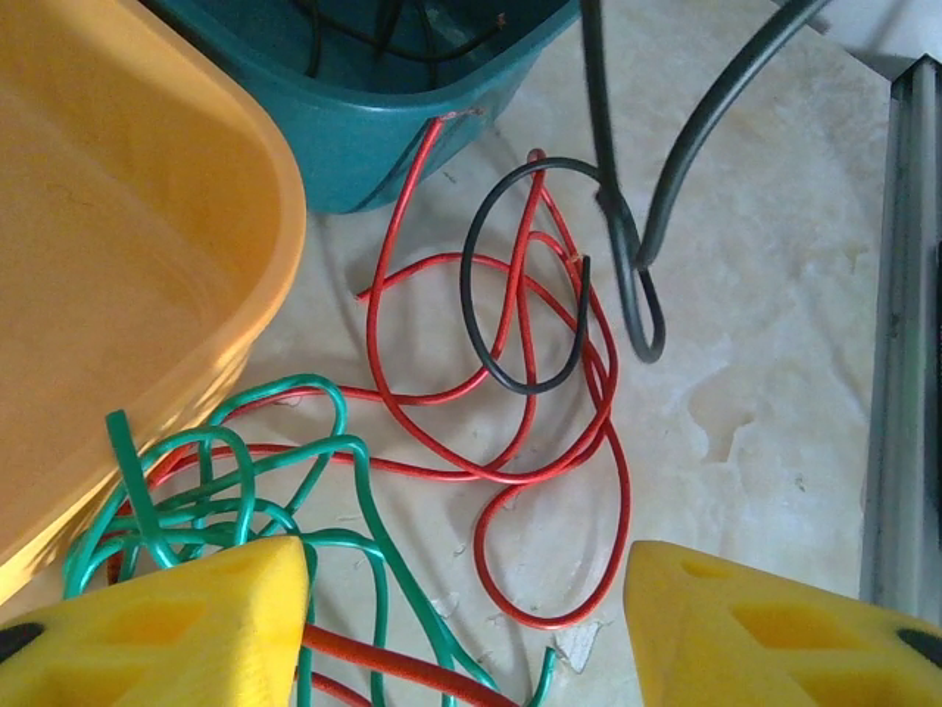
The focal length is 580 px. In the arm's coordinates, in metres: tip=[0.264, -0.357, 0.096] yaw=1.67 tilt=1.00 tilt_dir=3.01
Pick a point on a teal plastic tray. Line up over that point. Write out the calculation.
Teal plastic tray: pixel (351, 121)
Going straight down, the gripper lands at: (372, 612)
Offset right in the picture ≈ -0.028 m
Offset up in the picture ≈ 0.114 m
Picture right, in the arm's axes = (cos(yaw), sin(yaw)) = (cos(1.67), sin(1.67)) = (-0.099, 0.995)
Picture up, in the arm's axes = (-sin(yaw), cos(yaw)) = (-0.995, -0.099)
Move = offset right * picture right + offset up * picture up = -0.028 * (-0.099, 0.995) + 0.114 * (-0.995, -0.099) = (-0.111, -0.039) m
Target = tip + move = (0.264, -0.357) + (-0.111, -0.039) = (0.153, -0.396) m
Length of the move = sqrt((-0.111)^2 + (-0.039)^2) = 0.118 m
Lined up to begin with (within 0.02 m)? 0.118 >= 0.02, so no
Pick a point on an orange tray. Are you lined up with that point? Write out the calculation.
Orange tray: pixel (152, 195)
Going straight down, the gripper lands at: (372, 612)
Offset right in the picture ≈ -0.082 m
Offset up in the picture ≈ 0.116 m
Picture right, in the arm's axes = (cos(yaw), sin(yaw)) = (cos(1.67), sin(1.67)) = (-0.099, 0.995)
Picture up, in the arm's axes = (-sin(yaw), cos(yaw)) = (-0.995, -0.099)
Move = offset right * picture right + offset up * picture up = -0.082 * (-0.099, 0.995) + 0.116 * (-0.995, -0.099) = (-0.107, -0.093) m
Target = tip + move = (0.264, -0.357) + (-0.107, -0.093) = (0.157, -0.450) m
Length of the move = sqrt((-0.107)^2 + (-0.093)^2) = 0.142 m
Lined up (within 0.02 m)? 0.142 >= 0.02, so no
